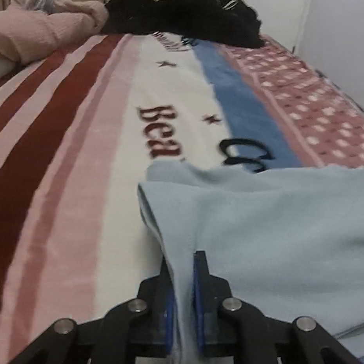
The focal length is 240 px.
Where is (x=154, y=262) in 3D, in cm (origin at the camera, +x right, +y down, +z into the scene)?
(-2.1, 6.0, 17.2)

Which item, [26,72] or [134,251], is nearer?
[134,251]

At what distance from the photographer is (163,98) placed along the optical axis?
356mm

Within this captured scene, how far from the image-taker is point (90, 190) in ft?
0.713

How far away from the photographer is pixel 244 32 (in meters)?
0.664

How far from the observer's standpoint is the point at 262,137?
0.983ft

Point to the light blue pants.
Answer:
[299,229]

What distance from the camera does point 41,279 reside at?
0.148 metres

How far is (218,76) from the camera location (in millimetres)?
438

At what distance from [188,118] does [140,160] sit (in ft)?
0.346

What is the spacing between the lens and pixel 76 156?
252 millimetres

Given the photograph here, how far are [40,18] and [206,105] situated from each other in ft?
2.067

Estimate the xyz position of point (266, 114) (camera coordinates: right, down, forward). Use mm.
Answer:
(130, -106, 346)

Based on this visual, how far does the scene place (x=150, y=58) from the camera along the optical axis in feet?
1.669

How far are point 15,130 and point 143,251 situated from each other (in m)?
0.283

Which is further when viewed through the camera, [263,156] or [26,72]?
[26,72]

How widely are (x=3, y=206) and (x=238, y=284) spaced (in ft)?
0.734

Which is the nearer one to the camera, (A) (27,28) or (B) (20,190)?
(B) (20,190)

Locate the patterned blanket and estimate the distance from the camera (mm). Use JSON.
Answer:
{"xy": [36, 182], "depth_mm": 218}
